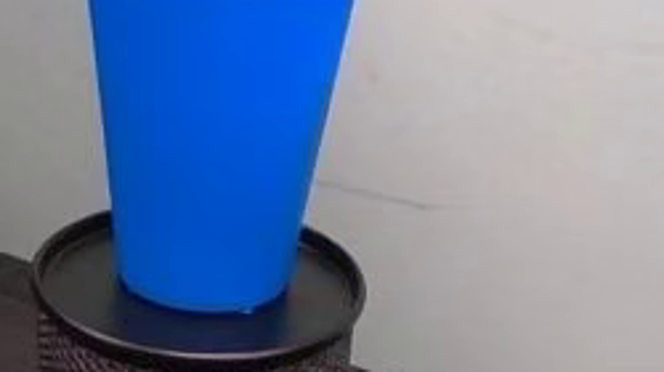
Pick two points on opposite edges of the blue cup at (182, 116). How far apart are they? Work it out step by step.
Actual size ≈ 5.0 cm
Opposite edges: (102, 116), (325, 116)
Size in pixels = 325 − 102 = 223 px
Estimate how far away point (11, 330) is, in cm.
41.6
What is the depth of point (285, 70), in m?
0.217
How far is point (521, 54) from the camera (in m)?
0.634
